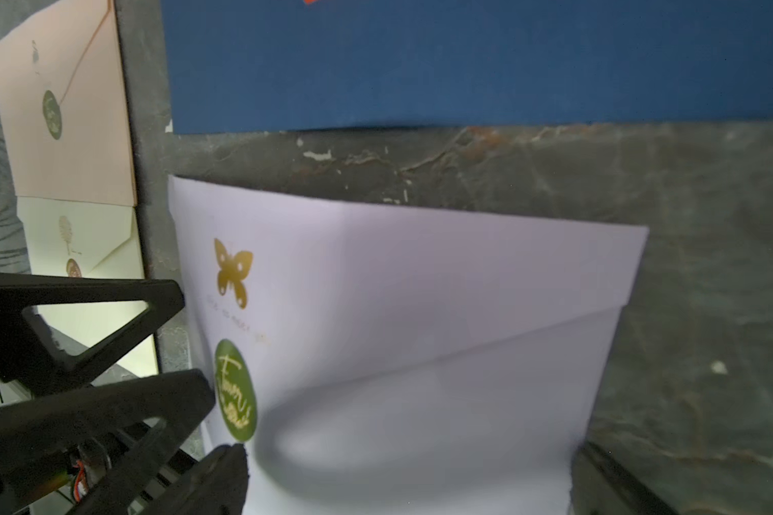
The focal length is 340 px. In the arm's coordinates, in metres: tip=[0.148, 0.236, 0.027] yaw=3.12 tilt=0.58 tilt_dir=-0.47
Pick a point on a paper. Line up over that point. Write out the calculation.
Paper: at (402, 364)
Where the gripper would land: (438, 426)
Gap right in the image ≈ -0.013 m
Gap up in the image ≈ 0.017 m
Image right, in the arm's axes = (cos(yaw), sin(yaw)) = (cos(3.12), sin(3.12)) = (-1.000, 0.022)
Image up, in the arm's axes = (-sin(yaw), cos(yaw)) = (-0.022, -1.000)
Move = gap right × image right + gap up × image up = -0.013 × (-1.000, 0.022) + 0.017 × (-0.022, -1.000) = (0.013, -0.017) m
New position = tip + move = (0.148, 0.236) + (0.013, -0.017) = (0.161, 0.219) m
Distance to move = √(0.013² + (-0.017)²) = 0.021 m
Lined up before moving (within 0.02 m)? 0.021 ≥ 0.02, so no
